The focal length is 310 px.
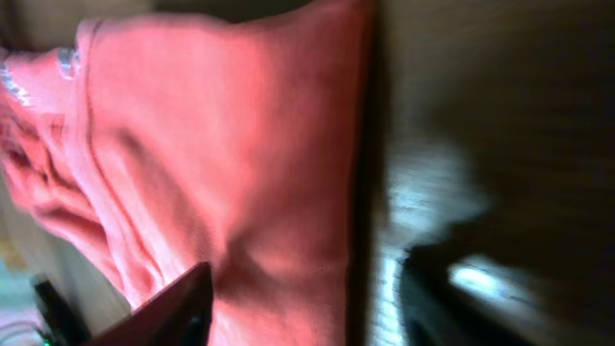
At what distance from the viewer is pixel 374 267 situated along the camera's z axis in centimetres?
10.1

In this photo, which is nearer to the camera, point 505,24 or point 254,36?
point 505,24

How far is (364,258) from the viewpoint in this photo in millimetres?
102

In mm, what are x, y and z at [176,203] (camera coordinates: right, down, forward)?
(-62, 15, 150)

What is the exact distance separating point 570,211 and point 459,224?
2.3cm

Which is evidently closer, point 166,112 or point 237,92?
point 237,92

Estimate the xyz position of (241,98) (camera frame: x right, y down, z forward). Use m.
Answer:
(-0.021, -0.024, 0.104)

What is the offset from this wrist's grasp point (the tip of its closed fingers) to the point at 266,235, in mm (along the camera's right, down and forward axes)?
(-13, -12, 14)

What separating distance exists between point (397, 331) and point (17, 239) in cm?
84.2

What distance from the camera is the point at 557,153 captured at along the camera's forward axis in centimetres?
6.5

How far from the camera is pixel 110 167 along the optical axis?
0.17 meters

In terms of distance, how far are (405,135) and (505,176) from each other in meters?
0.03

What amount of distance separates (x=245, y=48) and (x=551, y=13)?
7.7 cm

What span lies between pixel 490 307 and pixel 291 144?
70mm

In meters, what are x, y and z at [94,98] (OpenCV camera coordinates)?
(-0.119, -0.041, 0.175)

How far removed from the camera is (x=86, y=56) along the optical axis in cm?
17.0

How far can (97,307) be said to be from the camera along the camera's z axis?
34.9 centimetres

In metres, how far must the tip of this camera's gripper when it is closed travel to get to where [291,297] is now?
0.02

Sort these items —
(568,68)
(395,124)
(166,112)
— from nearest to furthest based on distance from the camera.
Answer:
(568,68) < (395,124) < (166,112)

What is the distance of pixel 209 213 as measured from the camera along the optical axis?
0.14 m

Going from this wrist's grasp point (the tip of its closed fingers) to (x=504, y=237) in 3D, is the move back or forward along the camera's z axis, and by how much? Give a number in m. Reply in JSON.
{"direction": "back", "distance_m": 0.020}

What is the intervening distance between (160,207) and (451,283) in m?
0.13

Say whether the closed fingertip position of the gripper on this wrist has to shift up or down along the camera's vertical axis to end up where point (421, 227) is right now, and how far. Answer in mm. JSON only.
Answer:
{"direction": "up", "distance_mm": 19}

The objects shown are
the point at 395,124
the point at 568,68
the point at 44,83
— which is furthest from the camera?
the point at 44,83

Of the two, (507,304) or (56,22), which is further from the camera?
(56,22)

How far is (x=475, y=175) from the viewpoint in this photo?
7.6 cm

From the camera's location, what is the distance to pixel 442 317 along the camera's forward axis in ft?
0.20
